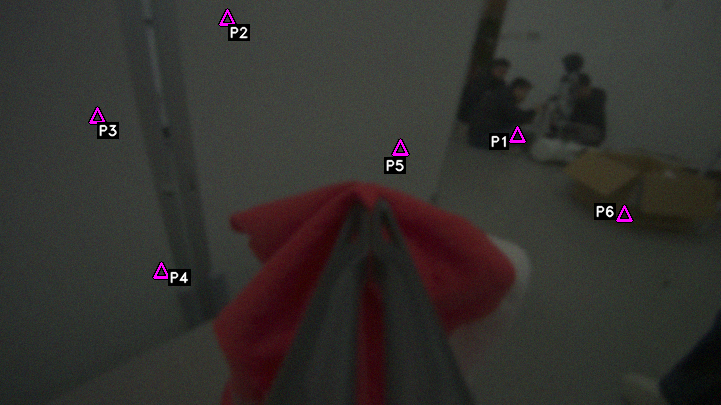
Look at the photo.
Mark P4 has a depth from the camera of 23.7 inches.
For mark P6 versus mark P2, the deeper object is mark P6.
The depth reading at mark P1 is 124.8 inches.
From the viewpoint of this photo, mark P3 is 17.2 inches away.
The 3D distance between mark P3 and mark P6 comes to 98.4 inches.
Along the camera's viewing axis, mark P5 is 42.7 inches out.
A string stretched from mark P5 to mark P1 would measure 106.9 inches.
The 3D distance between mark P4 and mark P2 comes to 21.8 inches.
